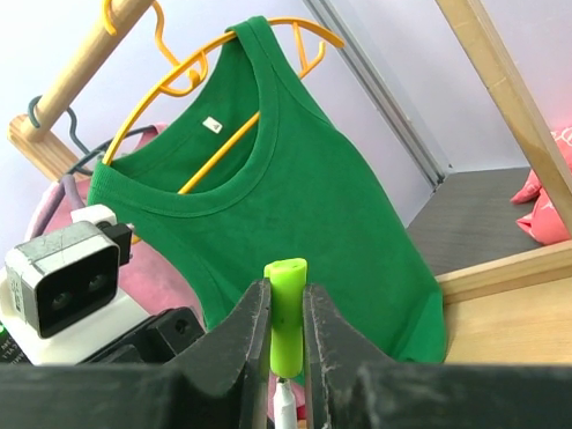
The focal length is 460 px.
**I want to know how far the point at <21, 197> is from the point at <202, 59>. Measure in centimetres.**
38.7 cm.

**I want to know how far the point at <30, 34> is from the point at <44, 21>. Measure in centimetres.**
2.8 cm.

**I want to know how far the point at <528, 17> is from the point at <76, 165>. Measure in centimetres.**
64.5 cm.

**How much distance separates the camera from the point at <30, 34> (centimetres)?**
67.0 cm.

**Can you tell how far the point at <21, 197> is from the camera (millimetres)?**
668 mm.

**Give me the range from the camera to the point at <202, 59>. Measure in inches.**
18.3 in.

